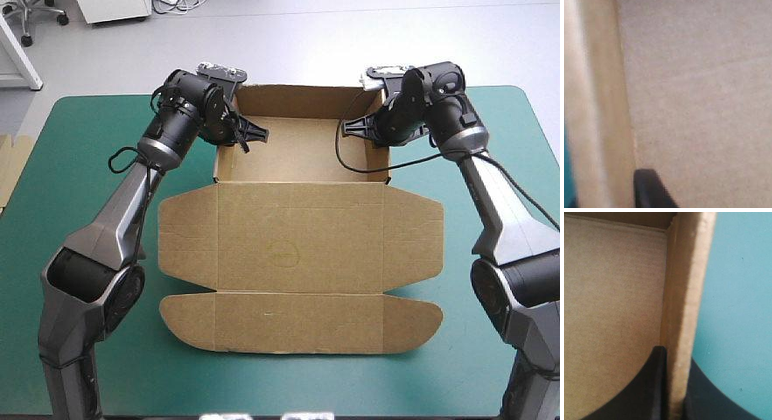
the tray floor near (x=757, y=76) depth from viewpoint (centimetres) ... 15.9
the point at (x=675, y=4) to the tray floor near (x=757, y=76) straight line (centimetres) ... 4.0
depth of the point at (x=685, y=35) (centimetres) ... 15.6
